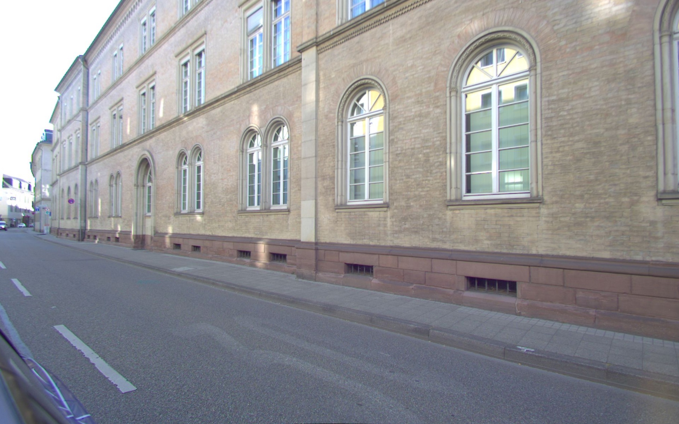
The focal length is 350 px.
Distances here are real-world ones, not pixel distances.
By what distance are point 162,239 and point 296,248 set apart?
33.3 ft

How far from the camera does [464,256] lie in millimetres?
6162

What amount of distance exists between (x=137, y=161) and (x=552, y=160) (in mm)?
19906

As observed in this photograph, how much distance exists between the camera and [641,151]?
4639mm

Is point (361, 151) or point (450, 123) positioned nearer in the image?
point (450, 123)

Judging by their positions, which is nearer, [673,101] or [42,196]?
[673,101]

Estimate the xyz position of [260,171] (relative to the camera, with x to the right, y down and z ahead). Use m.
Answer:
(-2.32, -1.20, 11.03)

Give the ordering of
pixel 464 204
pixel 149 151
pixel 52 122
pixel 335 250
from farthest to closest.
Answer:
pixel 52 122, pixel 149 151, pixel 335 250, pixel 464 204

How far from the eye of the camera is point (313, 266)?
8.64 metres

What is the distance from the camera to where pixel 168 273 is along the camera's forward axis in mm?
10869

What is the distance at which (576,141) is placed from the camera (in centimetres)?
512

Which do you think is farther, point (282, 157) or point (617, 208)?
point (282, 157)

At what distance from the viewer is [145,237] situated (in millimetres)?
19486

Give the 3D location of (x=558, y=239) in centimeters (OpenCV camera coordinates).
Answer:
(332, 42, 523)

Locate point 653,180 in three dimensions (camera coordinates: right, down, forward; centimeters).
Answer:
(409, -37, 453)

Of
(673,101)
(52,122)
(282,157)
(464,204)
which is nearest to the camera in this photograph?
(673,101)

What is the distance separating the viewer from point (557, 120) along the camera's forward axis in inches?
209

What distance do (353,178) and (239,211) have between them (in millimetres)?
5001

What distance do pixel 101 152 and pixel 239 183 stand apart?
18.6m

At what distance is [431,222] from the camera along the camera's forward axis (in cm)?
669

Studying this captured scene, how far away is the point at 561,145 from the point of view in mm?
5288

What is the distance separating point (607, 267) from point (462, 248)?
2043mm

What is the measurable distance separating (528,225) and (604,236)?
95cm
